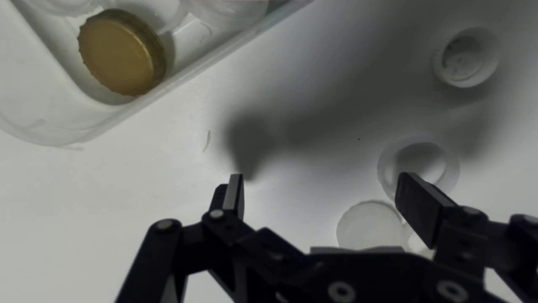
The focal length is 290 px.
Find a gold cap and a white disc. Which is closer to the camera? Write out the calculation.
Gold cap: at (122, 52), depth ≈ 13.1 cm
White disc: at (370, 223), depth ≈ 17.5 cm
Compare the depths: 13.1 < 17.5
Closer to the camera: gold cap
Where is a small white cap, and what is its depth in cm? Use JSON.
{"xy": [466, 58], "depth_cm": 14.1}
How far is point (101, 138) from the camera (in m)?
0.167
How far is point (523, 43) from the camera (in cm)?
13.8
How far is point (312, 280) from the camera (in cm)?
7.4
